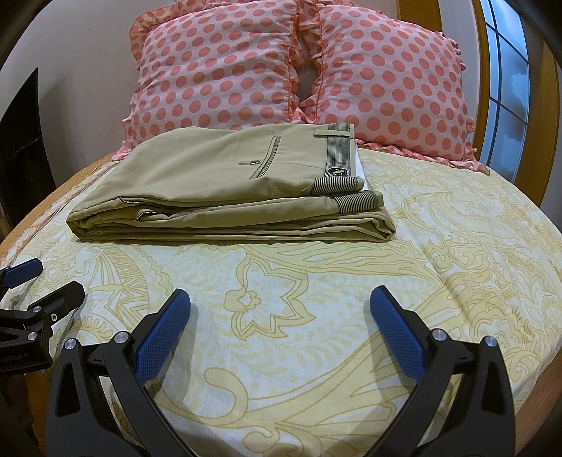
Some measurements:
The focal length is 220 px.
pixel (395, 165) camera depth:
29.9 centimetres
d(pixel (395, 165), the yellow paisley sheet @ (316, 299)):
28.4 centimetres
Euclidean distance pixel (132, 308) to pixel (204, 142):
24.3 centimetres
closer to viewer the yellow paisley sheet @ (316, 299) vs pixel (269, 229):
the yellow paisley sheet @ (316, 299)
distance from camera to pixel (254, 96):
38.4 centimetres
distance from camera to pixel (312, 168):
22.5 centimetres
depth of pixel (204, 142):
27.6 centimetres
